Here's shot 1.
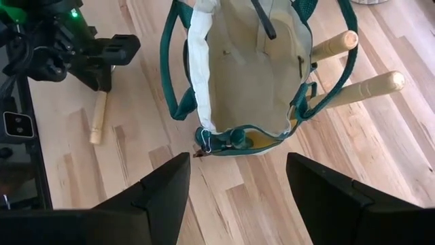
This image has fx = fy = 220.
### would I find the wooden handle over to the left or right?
right

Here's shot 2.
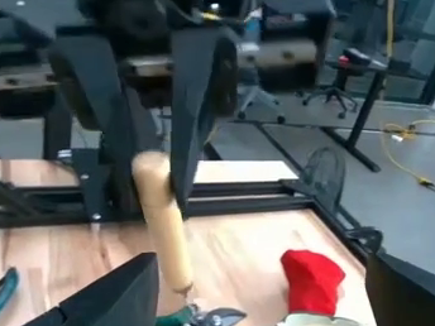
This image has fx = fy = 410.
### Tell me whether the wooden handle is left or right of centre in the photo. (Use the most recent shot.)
left

